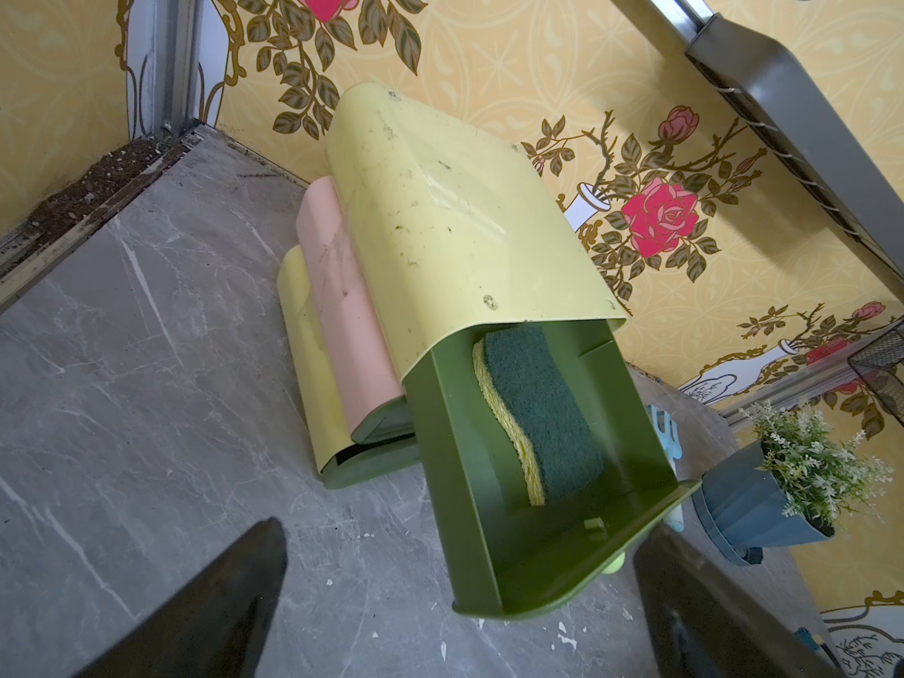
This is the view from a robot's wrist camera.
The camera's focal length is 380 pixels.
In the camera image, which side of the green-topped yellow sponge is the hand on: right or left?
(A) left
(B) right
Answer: (A)
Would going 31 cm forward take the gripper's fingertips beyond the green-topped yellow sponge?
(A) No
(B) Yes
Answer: (B)
